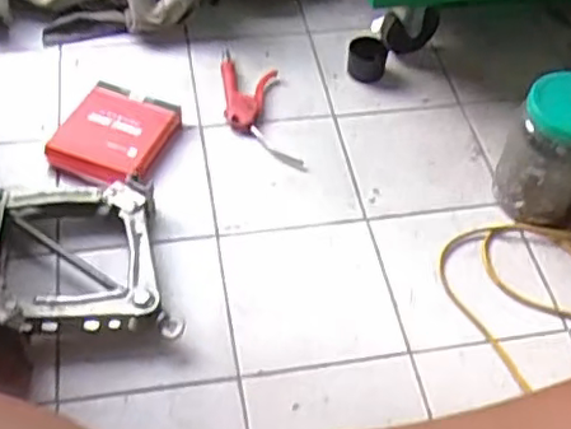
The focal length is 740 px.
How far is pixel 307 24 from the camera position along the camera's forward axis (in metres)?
1.178

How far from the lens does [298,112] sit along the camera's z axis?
1061 millimetres

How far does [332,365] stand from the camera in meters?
0.835

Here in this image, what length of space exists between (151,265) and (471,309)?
1.255ft

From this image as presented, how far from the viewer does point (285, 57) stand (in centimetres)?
112.8

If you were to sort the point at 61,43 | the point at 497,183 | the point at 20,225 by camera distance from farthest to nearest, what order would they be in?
the point at 61,43 > the point at 497,183 > the point at 20,225

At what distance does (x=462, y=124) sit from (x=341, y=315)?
1.213ft

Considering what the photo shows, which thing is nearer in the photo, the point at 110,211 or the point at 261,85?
the point at 110,211

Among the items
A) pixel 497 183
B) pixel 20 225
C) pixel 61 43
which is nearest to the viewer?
pixel 20 225

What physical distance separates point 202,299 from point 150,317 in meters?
0.074

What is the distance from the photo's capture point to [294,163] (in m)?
0.994

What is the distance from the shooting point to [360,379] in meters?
0.824

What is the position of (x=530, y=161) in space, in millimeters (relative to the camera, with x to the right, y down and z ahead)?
(298, -65, 902)

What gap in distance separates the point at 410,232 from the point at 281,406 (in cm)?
29.1

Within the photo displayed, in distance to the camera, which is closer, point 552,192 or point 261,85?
point 552,192

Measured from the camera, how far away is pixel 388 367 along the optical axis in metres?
0.838

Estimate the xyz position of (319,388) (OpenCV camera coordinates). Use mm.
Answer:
(38, 190, 813)

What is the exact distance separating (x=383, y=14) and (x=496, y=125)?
234 millimetres

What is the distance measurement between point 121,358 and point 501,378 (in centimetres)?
42.1

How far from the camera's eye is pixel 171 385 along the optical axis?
0.805 metres

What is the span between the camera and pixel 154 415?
0.786 meters

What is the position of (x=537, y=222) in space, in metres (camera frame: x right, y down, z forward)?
(0.324, 0.010, 0.954)
